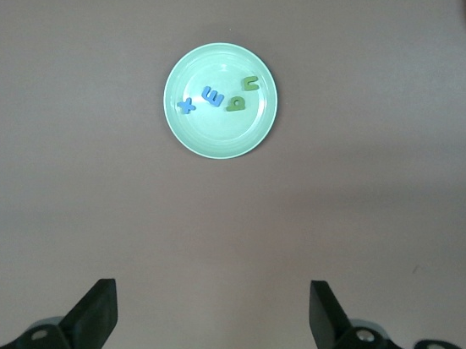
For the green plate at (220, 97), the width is 0.198 metres.
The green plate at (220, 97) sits 0.590 metres from the camera.
